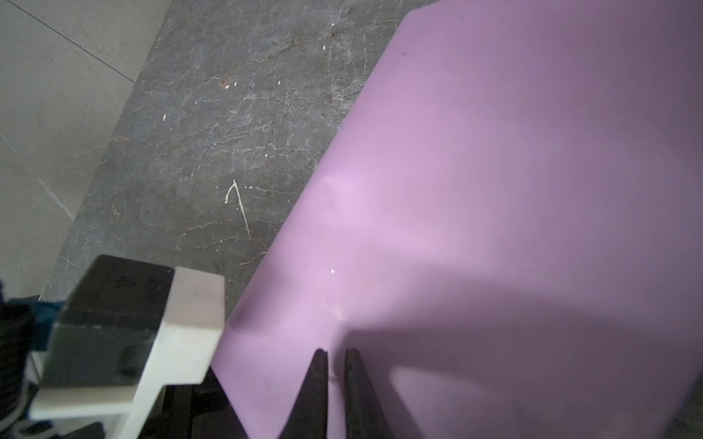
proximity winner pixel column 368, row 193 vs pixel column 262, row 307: pixel column 368, row 193
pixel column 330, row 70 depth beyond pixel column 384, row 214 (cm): 14.7
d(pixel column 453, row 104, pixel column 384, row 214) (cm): 4.4
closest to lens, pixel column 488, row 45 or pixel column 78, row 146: pixel column 488, row 45
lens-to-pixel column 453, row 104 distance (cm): 8.8
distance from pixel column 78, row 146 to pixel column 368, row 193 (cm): 63.0
